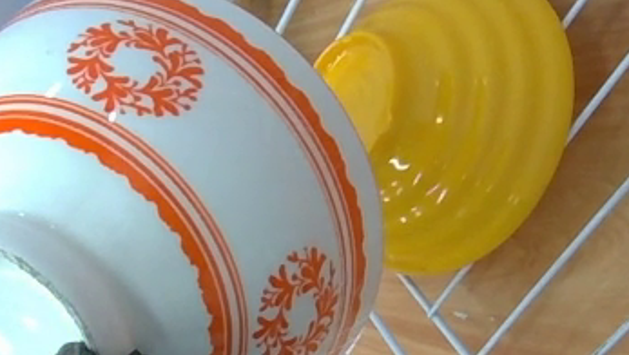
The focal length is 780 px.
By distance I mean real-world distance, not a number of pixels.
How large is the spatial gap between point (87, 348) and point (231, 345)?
29 mm

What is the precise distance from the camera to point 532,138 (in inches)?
11.71

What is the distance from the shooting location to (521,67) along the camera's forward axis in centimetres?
30.0

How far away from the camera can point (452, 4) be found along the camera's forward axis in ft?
1.029

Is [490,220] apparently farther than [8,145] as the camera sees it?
Yes

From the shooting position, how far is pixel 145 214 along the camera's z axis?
5.36 inches

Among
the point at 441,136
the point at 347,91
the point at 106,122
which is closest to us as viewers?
the point at 106,122

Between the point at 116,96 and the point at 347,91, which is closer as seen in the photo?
the point at 116,96

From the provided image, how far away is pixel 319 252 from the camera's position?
0.153 meters

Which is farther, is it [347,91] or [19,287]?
[347,91]

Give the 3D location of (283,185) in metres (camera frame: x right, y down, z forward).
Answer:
(-0.006, 0.002, 0.147)

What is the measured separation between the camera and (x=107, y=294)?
133 mm

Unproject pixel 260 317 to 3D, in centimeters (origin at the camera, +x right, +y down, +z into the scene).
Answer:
(-1.0, 2.7, 14.7)

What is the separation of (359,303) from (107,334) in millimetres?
60

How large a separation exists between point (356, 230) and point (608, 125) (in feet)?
0.631

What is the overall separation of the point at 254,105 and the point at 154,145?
0.067 ft

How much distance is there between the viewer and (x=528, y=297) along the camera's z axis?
329 mm

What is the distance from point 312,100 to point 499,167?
15.8cm

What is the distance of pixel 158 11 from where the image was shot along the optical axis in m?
0.151

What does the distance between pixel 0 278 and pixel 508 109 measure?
20.7 cm

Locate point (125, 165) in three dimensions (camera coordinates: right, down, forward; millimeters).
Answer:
(-34, -2, 136)

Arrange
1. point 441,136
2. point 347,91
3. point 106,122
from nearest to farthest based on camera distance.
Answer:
point 106,122
point 441,136
point 347,91

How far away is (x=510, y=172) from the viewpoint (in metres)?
0.298
